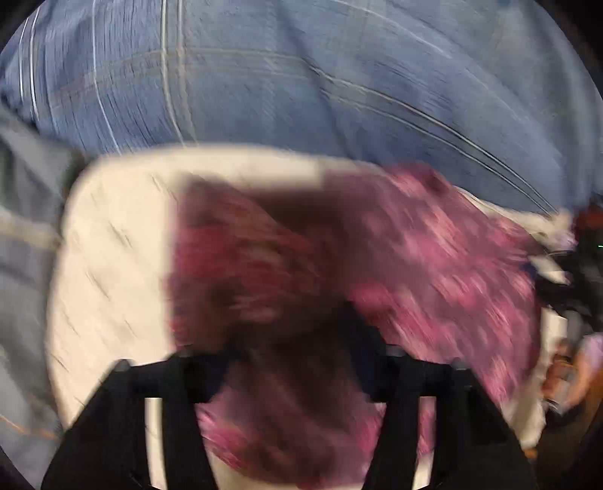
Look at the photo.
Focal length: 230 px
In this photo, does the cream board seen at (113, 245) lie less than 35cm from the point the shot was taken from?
Yes.
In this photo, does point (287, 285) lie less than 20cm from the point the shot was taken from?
Yes.
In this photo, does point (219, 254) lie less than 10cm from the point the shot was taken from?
No.
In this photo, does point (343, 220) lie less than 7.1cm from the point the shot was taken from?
No.
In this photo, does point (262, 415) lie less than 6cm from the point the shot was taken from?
No.
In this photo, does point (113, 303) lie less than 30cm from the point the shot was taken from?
Yes.
